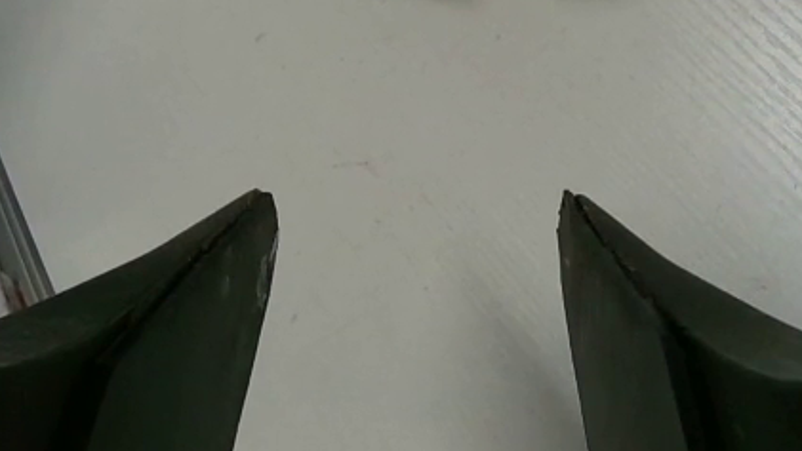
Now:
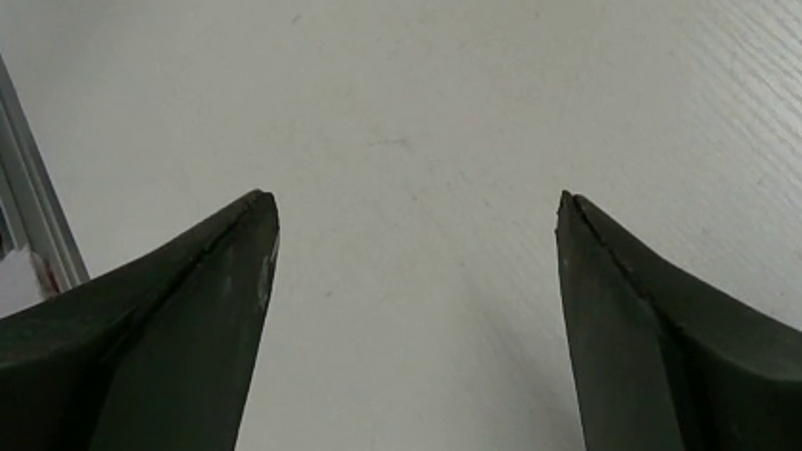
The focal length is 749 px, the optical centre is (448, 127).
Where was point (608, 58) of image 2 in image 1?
[569, 80]
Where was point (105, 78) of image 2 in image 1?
[71, 96]
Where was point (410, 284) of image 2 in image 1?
[375, 308]
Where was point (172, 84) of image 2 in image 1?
[137, 103]
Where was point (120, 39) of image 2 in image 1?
[85, 56]
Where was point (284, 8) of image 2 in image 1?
[248, 26]
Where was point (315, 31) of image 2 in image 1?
[279, 50]
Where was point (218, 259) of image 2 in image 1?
on the gripper
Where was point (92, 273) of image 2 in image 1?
[60, 294]
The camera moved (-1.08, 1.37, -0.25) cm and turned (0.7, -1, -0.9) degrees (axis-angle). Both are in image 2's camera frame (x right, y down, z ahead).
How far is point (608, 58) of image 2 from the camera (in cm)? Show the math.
In image 1: (569, 80)
Lens distortion: small
Corrected for the turn = (569, 80) rotated by (-0.7, 1, 0.9) degrees = (583, 91)
Parallax in y = 91 − 58 = 33 px
Pixels from centre = 91 − 127 = -36 px
Depth = (focal length × move down − pixels from centre × move ahead) ÷ parallax = (749 × 1.37 − (-36) × (-0.25)) ÷ 33 = (1026.13 − 9) ÷ 33 = 1017.13 ÷ 33 = 30.8 cm
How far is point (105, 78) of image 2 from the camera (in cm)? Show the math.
In image 1: (71, 96)
Lens distortion: small
Corrected for the turn = (71, 96) rotated by (-0.7, 1, 0.9) degrees = (88, 100)
Parallax in y = 100 − 78 = 22 px
Pixels from centre = 100 − 127 = -27 px
Depth = (focal length × move down − pixels from centre × move ahead) ÷ parallax = (749 × 1.37 − (-27) × (-0.25)) ÷ 22 = (1026.13 − 6.75) ÷ 22 = 1019.38 ÷ 22 = 46.3 cm
